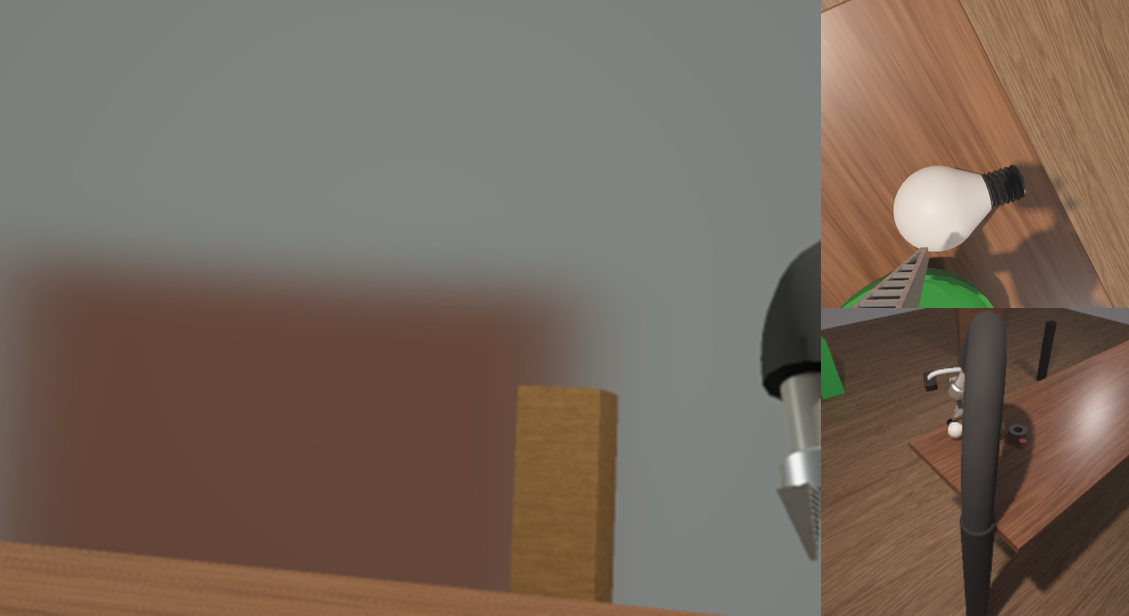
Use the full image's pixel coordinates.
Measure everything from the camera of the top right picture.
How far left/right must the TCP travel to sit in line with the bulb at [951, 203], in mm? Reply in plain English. Laterally, the bulb at [951, 203] lies away from the gripper tips by 42 mm left.
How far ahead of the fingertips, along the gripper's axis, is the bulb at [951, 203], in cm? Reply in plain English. Moving straight along its axis, the tool tip reaches the level of the bulb at [951, 203] after 4 cm.
